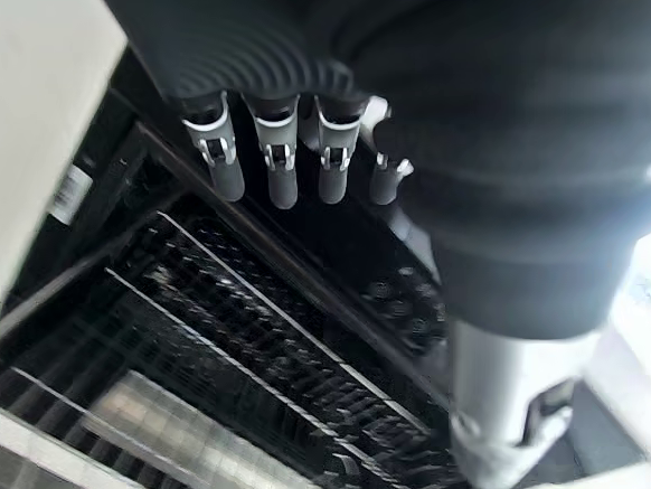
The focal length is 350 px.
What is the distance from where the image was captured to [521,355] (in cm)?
9.0

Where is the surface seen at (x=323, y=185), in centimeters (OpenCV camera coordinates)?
(-0.1, -2.5, 15.0)

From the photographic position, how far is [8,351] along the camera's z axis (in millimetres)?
249

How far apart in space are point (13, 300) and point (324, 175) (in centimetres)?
36.2

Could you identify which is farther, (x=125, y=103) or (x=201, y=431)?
(x=201, y=431)

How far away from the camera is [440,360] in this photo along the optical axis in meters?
0.295

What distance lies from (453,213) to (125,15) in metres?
0.073

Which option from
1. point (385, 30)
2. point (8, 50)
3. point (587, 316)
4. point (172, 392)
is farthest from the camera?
point (172, 392)

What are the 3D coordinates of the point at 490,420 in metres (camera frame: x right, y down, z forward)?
(0.057, 0.061, 0.116)

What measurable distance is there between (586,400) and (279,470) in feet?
1.132

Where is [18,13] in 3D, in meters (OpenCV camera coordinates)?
(-0.182, -0.136, 0.213)

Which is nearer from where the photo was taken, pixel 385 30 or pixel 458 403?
pixel 385 30

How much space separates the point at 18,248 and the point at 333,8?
36.3 cm

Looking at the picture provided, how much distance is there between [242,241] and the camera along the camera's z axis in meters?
0.271

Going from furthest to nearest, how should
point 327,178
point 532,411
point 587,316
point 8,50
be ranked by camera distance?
point 8,50
point 327,178
point 532,411
point 587,316

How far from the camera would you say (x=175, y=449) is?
413 millimetres

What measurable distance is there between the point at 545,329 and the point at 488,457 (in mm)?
79

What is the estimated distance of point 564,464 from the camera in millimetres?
339

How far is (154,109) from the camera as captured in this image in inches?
8.97

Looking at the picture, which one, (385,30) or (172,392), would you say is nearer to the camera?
(385,30)

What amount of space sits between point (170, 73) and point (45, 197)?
26.6 cm

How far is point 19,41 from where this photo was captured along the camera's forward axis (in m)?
0.220

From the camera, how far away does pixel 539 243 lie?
6.4 cm
